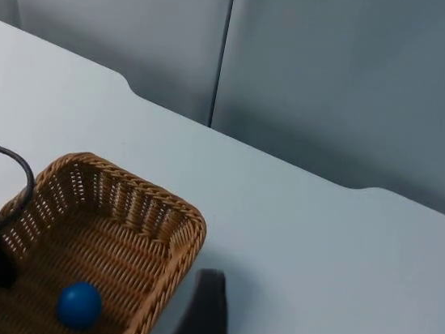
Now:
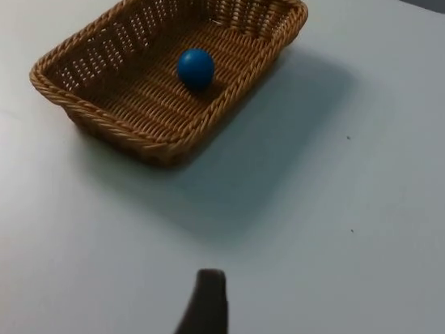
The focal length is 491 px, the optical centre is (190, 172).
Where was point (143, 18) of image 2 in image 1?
[22, 229]
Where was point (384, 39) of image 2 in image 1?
[288, 229]
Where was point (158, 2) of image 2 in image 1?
[41, 204]
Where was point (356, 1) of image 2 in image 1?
[260, 174]
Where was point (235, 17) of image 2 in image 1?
[130, 214]
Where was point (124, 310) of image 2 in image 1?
out of view
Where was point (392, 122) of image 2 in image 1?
out of view
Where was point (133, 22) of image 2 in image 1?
[8, 239]
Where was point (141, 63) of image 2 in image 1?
[19, 284]
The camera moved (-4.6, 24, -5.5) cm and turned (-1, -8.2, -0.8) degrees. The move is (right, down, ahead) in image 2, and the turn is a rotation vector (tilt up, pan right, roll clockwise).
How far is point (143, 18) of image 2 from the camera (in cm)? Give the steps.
Same point in image 1: (22, 229)
Lens distortion: small
Without the rotation = (22, 229) rotated by (1, 8.2, 0.8) degrees = (97, 217)
Disparity in y = 217 - 18 = 199 px
Pixels from centre = 217 - 172 = 45 px
Depth = (focal length × move down - pixels from centre × move ahead) / disparity = (491 × 24 - 45 × (-5.5)) / 199 = (11784 - (-247.5)) / 199 = 12031.5 / 199 = 60.5 cm
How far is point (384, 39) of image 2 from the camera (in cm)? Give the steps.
Same point in image 1: (288, 229)
Lens distortion: small
Without the rotation = (288, 229) rotated by (1, 8.2, 0.8) degrees = (363, 224)
Disparity in y = 224 - 39 = 185 px
Pixels from centre = 224 - 172 = 52 px
Depth = (focal length × move down - pixels from centre × move ahead) / disparity = (491 × 24 - 52 × (-5.5)) / 185 = (11784 - (-286)) / 185 = 12070 / 185 = 65.2 cm
